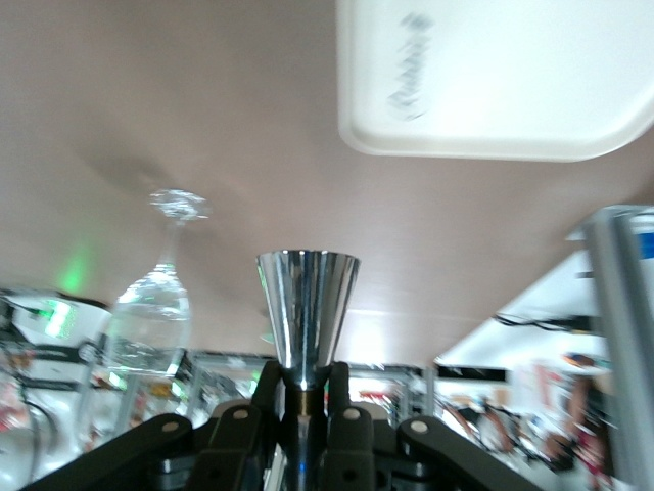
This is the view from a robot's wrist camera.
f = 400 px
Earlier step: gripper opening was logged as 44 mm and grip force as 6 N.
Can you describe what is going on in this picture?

A black gripper holds a shiny metal item over a plain surface, with a clear stemmed glass on the left, a white tray at the top right and a cluttered, blurry background.

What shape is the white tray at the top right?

It looks like a rectangle with rounded corners.

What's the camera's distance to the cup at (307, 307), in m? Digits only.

0.137

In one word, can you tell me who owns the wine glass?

Unknown

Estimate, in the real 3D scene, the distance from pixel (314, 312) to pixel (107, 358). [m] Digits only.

0.305

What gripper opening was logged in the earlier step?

44 mm

